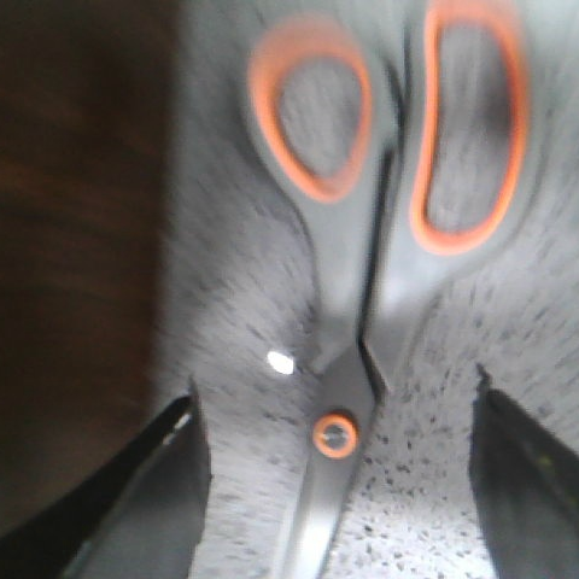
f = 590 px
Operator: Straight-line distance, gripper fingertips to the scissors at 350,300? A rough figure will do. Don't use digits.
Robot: forty-eight millimetres
